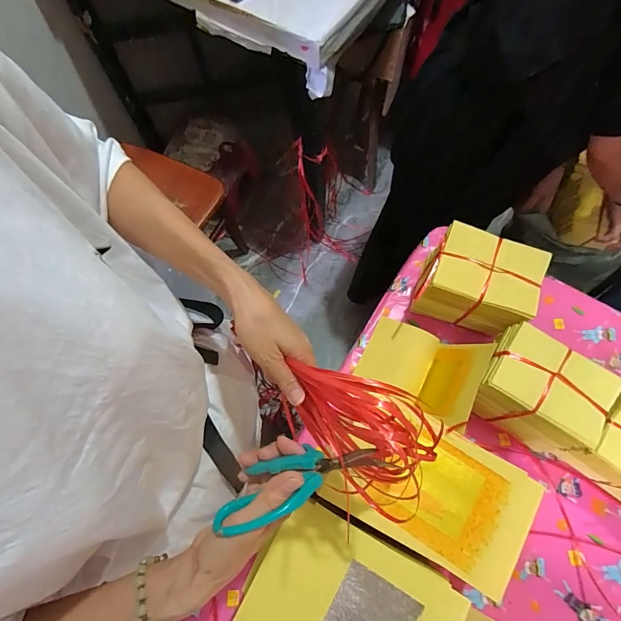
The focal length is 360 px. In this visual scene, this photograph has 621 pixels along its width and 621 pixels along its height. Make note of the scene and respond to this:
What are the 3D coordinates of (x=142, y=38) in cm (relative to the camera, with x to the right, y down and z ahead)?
(-57.9, -92.8, 135.1)

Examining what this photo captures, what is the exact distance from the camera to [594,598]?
0.498 m

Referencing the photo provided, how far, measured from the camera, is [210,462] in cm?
41.4

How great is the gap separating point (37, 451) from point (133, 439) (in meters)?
0.090

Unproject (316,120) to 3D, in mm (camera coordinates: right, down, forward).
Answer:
(27, -759, 1535)

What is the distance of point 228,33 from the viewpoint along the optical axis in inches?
36.52

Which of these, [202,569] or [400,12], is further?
[400,12]

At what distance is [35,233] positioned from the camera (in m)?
0.207

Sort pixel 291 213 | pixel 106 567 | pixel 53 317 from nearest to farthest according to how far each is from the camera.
pixel 53 317, pixel 106 567, pixel 291 213

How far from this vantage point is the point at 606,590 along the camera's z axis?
50.2 centimetres

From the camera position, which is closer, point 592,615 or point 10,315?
point 10,315

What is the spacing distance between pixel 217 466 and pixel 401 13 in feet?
4.328

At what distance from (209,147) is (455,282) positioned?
1258 millimetres

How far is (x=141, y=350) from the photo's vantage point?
9.78 inches

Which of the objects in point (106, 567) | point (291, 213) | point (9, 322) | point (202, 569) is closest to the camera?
point (9, 322)

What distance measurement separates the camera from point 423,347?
629 mm

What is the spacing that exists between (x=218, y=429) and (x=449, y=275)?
1.348 ft

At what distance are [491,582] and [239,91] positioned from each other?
5.507ft

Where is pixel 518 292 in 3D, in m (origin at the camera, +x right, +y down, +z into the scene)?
(0.320, -0.025, 0.551)

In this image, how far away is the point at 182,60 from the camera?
4.646 ft

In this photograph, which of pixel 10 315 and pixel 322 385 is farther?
pixel 322 385

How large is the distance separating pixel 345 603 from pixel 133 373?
411mm

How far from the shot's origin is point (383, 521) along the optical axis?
0.439 m
